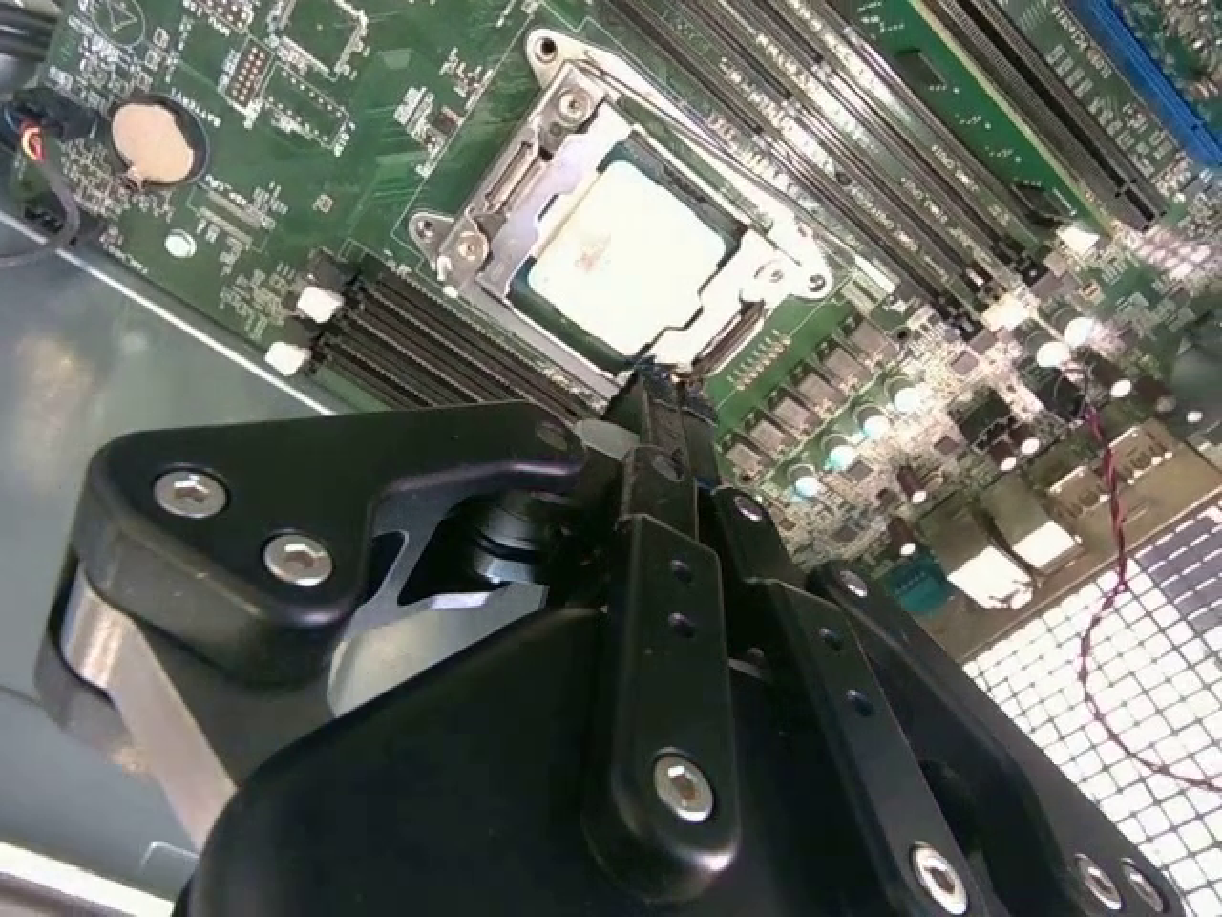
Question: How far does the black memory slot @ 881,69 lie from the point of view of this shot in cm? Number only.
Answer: 18.0

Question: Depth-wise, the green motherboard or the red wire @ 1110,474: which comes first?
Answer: green motherboard

